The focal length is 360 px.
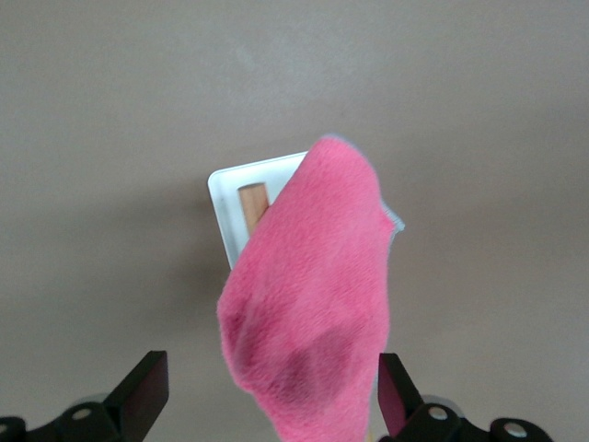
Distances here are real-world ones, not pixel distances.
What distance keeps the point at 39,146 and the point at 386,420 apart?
1.006 ft

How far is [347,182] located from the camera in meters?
0.190

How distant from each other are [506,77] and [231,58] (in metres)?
0.245

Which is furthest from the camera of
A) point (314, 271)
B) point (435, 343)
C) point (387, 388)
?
point (435, 343)

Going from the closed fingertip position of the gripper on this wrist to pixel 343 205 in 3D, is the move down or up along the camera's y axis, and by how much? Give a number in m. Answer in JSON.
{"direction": "up", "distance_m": 0.072}

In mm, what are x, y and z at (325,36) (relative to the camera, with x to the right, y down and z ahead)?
(23, -153, 288)

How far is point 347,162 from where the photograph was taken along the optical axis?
0.635ft

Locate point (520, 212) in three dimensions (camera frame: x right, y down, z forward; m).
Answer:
(0.225, -0.013, 0.357)

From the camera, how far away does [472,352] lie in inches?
15.42

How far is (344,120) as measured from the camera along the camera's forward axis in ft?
1.009

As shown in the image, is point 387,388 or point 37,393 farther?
point 37,393

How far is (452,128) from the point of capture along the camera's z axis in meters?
0.324

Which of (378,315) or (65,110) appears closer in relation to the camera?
(378,315)

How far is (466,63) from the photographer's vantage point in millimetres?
312

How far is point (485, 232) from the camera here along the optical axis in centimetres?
35.7

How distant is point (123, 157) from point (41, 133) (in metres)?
0.062

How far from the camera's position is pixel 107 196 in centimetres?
29.3

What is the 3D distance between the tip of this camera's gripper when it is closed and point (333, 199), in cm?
8.3

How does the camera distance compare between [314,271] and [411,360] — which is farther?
[411,360]

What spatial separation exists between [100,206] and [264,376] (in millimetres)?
225

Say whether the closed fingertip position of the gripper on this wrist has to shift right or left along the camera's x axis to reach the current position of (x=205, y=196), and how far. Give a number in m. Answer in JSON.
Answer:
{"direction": "left", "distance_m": 0.068}

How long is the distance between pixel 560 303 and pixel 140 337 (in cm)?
44.4

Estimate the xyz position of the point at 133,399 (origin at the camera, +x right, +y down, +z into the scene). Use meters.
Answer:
(-0.055, 0.059, 0.119)

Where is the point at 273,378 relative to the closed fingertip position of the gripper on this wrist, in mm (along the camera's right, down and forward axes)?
(1, 1, -17)

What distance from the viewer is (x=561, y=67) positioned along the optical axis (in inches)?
12.82

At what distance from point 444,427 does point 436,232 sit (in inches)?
10.75

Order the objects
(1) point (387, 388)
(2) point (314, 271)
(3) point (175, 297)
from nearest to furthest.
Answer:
(1) point (387, 388) < (2) point (314, 271) < (3) point (175, 297)
